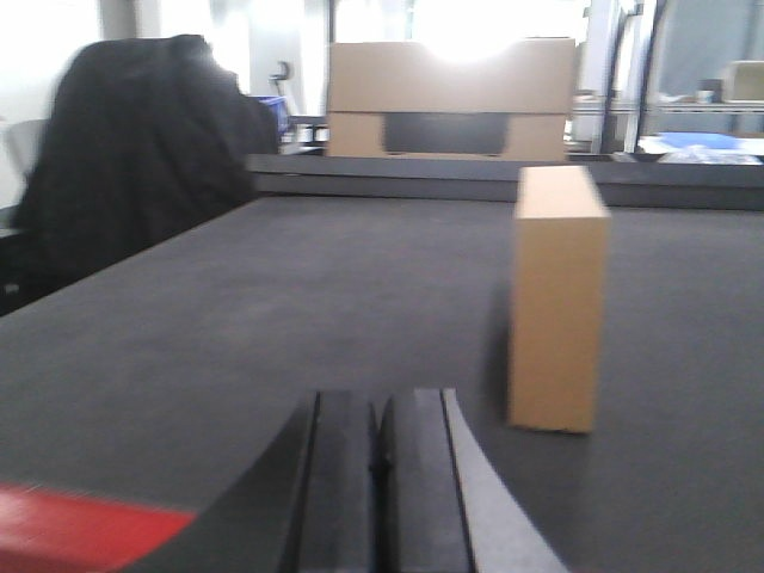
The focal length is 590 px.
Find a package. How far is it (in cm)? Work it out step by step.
Location: (401, 102)
Endpoints: (330, 94), (571, 99)
Span in the image = sqrt((571 - 330)^2 + (99 - 94)^2) = 241 px
True span: about 44.5 cm
Distance from the camera = focal length * true span / span in the image = 590 * 44.5 / 241 = 108.9 cm
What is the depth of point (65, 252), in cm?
128.0
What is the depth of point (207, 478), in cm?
35.5
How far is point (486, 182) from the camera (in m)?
1.106
